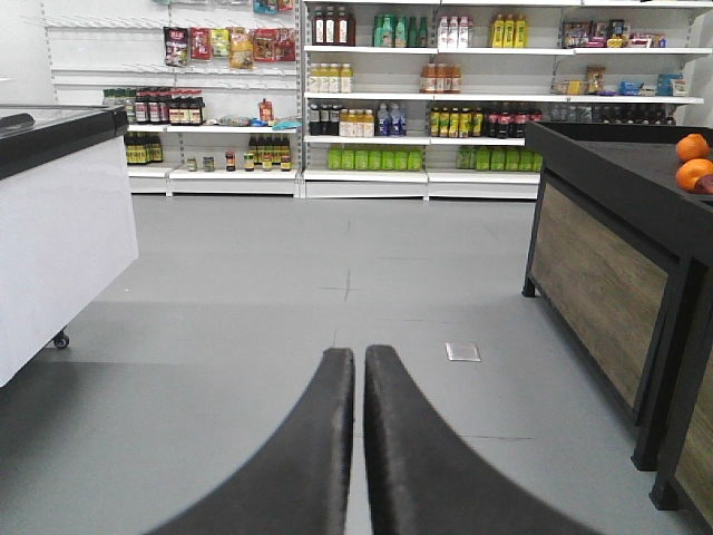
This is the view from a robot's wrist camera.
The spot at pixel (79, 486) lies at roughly 1.36 m from the camera.
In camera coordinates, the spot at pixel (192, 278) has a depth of 2.57 m.
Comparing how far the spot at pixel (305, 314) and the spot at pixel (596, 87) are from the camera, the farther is the spot at pixel (596, 87).
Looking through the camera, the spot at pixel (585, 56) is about 3.89 m away.
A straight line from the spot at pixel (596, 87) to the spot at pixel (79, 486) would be 3.83 m long.
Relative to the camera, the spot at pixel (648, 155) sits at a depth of 1.77 m.
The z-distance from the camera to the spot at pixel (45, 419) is 1.60 m.
